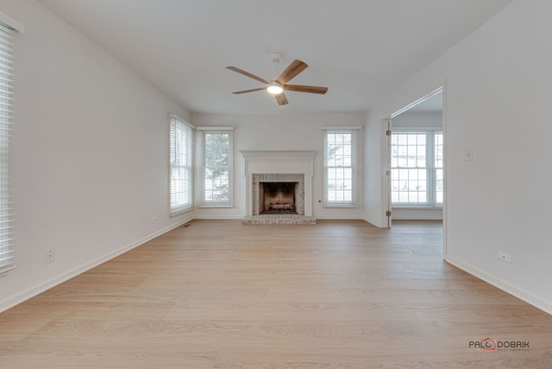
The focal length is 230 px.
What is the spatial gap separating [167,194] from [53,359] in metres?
3.20

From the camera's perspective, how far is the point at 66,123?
2.24m

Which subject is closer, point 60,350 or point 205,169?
point 60,350

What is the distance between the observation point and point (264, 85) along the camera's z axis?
3711 mm

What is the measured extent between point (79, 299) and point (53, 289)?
0.39 metres

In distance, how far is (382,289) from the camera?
2.03m

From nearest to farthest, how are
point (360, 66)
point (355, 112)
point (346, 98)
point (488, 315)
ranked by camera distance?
point (488, 315) < point (360, 66) < point (346, 98) < point (355, 112)

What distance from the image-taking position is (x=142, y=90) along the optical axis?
3461 millimetres

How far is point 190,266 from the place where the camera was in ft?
8.45

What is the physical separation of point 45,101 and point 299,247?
314 cm

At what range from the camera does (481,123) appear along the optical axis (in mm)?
2258

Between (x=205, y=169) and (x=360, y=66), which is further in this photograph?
(x=205, y=169)

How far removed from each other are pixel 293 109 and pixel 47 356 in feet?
15.7

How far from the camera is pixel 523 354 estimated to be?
1.29m

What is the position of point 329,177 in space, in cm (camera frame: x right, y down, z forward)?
(126, -16, 546)

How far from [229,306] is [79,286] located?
1.47 meters

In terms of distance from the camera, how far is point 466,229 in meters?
2.45

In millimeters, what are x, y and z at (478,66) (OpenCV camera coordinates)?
(2013, -1176, 2293)

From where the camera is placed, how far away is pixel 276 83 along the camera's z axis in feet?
9.14

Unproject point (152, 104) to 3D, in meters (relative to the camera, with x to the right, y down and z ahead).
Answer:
(-2.00, -1.28, 3.72)

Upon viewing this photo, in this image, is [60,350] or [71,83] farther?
[71,83]

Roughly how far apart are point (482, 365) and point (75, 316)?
255 centimetres

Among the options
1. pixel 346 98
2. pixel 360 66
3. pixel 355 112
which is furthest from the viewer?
pixel 355 112
